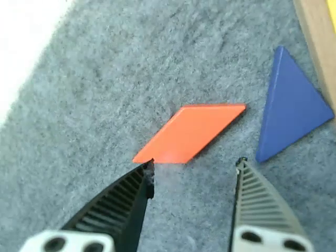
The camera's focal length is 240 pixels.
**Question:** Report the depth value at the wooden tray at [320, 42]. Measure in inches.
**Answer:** The wooden tray at [320, 42] sits about 4.6 inches away.

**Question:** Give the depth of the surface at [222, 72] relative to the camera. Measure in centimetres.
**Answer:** Its depth is about 13.6 centimetres.

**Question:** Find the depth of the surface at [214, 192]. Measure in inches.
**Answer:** Approximately 6.4 inches.

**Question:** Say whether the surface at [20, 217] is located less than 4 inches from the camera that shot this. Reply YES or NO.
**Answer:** NO.

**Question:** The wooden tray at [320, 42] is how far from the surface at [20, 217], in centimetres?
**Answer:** Roughly 24.3 centimetres.

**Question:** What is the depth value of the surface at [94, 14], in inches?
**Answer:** Somewhere near 5.4 inches.

